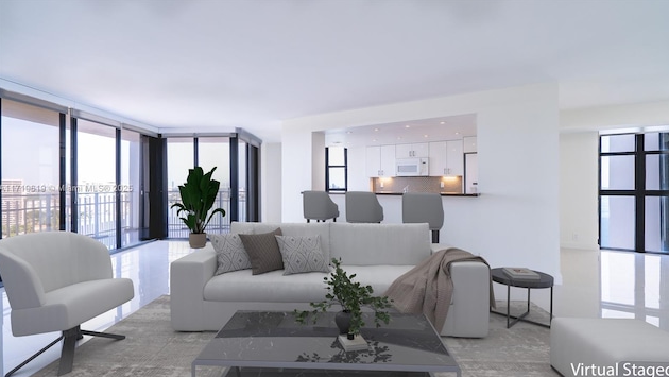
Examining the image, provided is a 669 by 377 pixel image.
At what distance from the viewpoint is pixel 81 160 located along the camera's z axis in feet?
20.9

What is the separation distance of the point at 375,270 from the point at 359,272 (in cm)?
16

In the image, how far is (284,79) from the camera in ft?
15.8

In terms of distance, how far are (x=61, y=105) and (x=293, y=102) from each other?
3521 mm

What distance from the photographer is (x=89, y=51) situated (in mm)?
3767

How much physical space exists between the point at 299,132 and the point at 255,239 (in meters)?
4.54

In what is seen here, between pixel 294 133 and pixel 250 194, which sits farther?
pixel 250 194

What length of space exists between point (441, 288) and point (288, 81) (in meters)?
3.33

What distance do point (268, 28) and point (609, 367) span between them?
11.0 feet

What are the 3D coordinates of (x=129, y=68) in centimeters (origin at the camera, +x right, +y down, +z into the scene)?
(-238, -139, 430)

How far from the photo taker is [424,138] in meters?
8.64

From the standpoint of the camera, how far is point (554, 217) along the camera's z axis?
198 inches

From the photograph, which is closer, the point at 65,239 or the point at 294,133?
the point at 65,239

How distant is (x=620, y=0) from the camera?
276cm

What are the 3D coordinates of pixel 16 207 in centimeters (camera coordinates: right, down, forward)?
(-425, 26, 496)

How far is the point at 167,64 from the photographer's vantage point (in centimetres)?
417

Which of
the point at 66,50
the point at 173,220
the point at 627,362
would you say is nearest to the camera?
the point at 627,362

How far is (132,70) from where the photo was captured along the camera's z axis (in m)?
4.38

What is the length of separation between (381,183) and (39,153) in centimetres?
727

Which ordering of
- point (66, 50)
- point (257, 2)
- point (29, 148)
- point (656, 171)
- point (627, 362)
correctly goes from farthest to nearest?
point (656, 171), point (29, 148), point (66, 50), point (257, 2), point (627, 362)

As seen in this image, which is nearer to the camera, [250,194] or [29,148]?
[29,148]

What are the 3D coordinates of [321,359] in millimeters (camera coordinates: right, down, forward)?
(-67, 865, 1868)

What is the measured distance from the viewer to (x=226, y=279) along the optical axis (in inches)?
120
